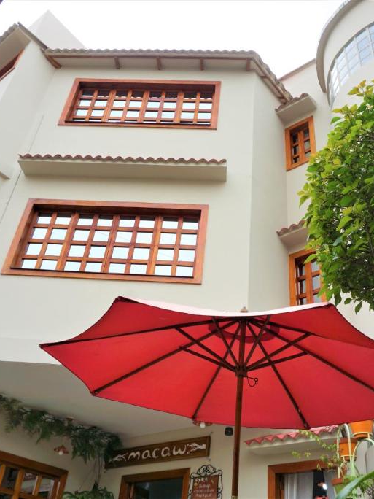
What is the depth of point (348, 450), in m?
5.211
